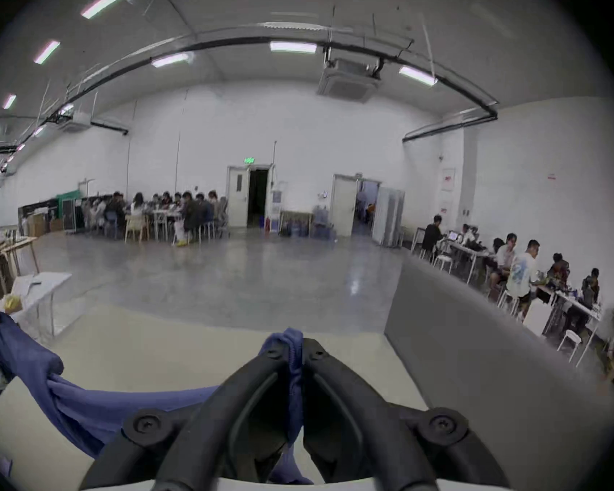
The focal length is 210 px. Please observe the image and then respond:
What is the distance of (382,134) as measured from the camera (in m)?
6.416

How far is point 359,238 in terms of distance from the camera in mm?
7186

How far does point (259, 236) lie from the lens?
232.89 inches

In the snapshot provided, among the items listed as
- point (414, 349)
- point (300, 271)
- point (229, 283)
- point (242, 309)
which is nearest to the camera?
point (414, 349)

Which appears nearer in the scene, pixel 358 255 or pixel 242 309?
pixel 242 309

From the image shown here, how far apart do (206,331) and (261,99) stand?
728.0cm

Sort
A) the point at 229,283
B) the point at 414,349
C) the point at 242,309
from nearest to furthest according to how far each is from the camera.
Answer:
the point at 414,349, the point at 242,309, the point at 229,283

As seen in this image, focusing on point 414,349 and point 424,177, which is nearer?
point 414,349

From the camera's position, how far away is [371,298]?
2.852m

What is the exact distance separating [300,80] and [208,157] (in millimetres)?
4137

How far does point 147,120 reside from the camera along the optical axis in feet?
17.218

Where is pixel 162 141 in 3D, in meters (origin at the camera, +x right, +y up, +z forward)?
(-5.104, 3.857, 5.604)

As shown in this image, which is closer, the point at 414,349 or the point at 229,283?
the point at 414,349

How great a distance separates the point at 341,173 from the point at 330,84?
12.630 ft

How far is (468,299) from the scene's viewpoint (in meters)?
0.567

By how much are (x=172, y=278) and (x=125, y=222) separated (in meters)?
3.248

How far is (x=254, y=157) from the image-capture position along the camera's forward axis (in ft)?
20.525

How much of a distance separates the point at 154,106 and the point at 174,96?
0.932m

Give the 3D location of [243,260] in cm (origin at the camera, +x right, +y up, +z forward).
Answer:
(-120.9, -27.6, 382.5)

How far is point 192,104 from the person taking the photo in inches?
213.72

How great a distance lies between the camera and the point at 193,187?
6212mm

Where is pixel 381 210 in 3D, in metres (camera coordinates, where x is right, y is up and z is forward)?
(2.458, 1.157, 6.446)

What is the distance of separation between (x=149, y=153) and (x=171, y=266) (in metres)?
5.743
